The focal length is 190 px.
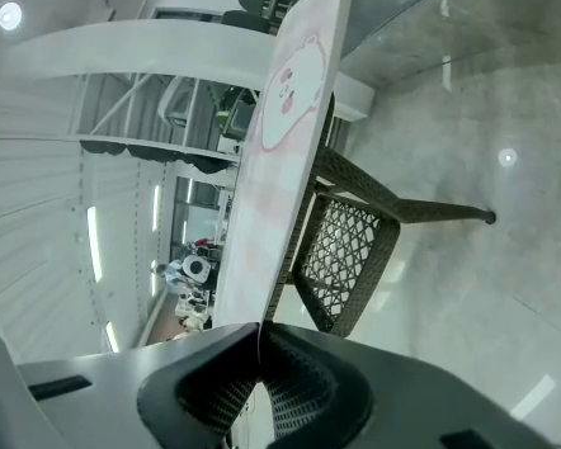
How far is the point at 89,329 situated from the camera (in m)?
2.15

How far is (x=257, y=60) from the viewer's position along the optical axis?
0.81 meters

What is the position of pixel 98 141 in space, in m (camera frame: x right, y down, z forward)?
(-1.197, -0.577, 0.893)

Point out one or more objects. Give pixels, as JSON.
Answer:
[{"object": "dark wicker table", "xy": [342, 254]}, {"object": "tablecloth", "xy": [284, 147]}]

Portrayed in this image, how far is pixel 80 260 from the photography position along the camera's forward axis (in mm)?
2039

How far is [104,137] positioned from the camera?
845 mm

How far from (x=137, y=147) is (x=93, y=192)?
2.10 metres

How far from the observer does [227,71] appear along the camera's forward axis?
0.84 m

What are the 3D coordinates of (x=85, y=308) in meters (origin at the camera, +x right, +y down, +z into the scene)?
(-3.271, 1.440, 2.109)

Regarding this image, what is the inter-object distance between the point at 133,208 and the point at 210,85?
3.91 m

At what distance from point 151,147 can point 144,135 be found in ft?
0.83

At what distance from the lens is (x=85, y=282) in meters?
2.16

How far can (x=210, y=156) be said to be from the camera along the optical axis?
3.671ft

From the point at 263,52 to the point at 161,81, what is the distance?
3.036 feet

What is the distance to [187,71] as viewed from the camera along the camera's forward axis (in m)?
0.82
